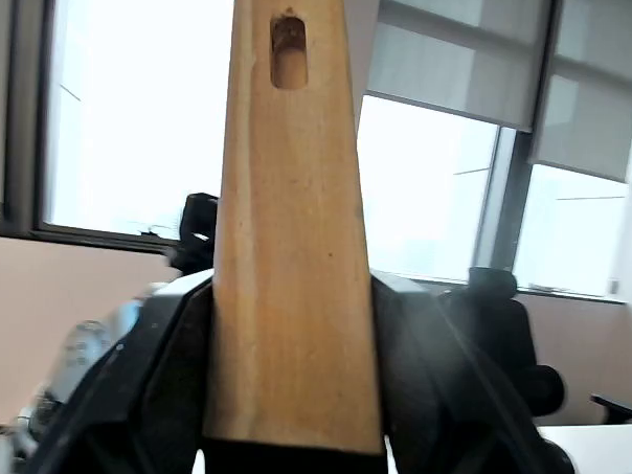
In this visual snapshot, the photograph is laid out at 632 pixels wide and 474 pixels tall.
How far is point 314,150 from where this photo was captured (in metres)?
0.09

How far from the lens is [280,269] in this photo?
0.08 m

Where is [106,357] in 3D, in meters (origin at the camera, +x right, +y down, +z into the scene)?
(-0.039, 0.023, 0.057)

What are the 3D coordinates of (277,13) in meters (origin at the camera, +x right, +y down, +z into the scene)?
(-0.012, -0.072, 0.107)

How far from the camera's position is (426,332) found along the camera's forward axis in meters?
0.06

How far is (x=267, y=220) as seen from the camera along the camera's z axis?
8.5 cm

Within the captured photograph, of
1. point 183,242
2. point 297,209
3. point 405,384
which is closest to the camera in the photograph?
point 405,384

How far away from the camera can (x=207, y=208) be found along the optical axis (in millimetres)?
222

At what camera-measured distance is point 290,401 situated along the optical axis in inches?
2.73

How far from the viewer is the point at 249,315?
7.6cm

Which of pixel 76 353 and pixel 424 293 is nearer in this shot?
pixel 424 293

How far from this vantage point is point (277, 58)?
107 mm

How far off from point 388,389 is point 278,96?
0.281ft

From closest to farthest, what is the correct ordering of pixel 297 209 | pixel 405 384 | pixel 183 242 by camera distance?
1. pixel 405 384
2. pixel 297 209
3. pixel 183 242

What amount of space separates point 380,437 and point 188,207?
194 millimetres

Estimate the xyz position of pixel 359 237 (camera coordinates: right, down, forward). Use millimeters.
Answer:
(12, 0, 86)

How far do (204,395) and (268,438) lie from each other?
1.8 cm

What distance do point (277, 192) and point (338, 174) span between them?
0.02 m

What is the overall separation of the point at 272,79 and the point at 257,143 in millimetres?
23

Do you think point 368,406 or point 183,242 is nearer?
point 368,406

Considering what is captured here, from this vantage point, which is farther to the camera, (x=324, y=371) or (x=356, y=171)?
(x=356, y=171)

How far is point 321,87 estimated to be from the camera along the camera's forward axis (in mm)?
100
